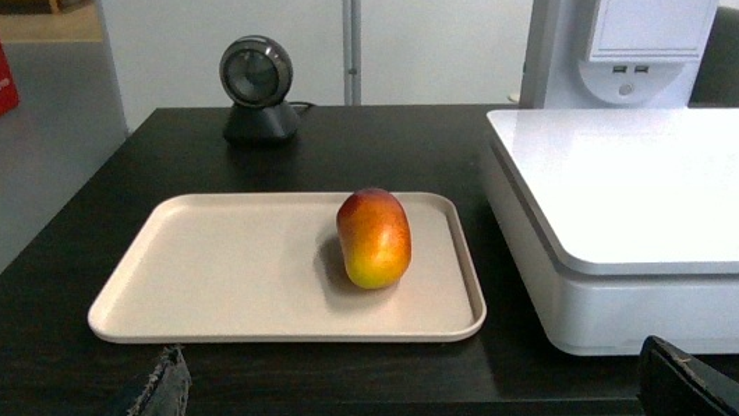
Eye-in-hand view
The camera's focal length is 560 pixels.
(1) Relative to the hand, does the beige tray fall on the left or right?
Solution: Left.
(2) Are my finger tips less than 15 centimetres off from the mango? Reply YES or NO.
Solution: NO.
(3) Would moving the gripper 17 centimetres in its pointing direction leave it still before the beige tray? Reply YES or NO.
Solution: YES.
